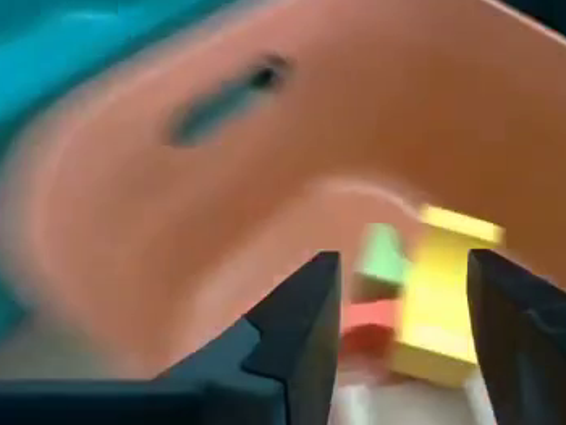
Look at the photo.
fingertip plane to the yellow block at (440, 293) (mm)	81
the yellow block at (440, 293) L-R distance from jaws (mm)	23 to the right
up-down alignment to the yellow block at (440, 293), tool frame (mm)	58 down
